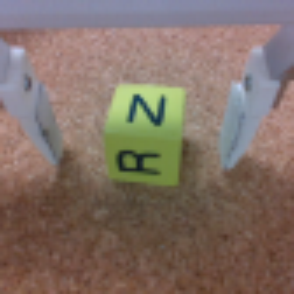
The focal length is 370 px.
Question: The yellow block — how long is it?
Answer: About 1.8 in.

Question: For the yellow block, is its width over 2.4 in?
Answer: No.

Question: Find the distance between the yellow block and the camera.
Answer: Maybe 6.2 in.

